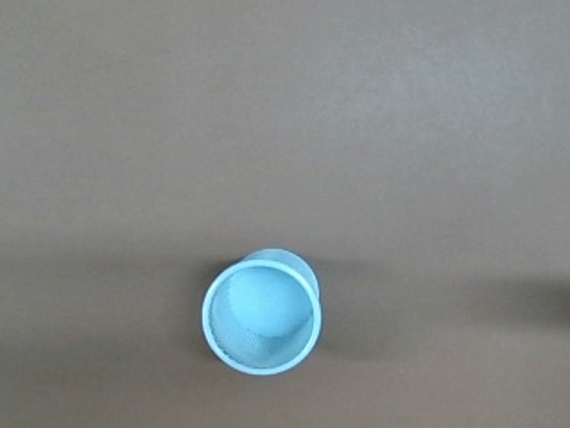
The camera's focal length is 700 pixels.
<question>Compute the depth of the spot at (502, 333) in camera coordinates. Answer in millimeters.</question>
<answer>Looks like 606mm.</answer>
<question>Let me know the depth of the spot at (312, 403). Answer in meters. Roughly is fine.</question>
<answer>The spot at (312, 403) sits about 0.62m away.</answer>
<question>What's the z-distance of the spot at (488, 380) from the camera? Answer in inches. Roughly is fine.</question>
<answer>Roughly 24in.</answer>
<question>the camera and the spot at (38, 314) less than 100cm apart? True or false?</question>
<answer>true</answer>
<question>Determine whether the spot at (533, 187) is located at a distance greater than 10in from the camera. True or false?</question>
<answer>true</answer>
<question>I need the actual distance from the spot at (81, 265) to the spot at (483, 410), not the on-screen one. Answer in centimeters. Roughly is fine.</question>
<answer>They're about 38cm apart.</answer>
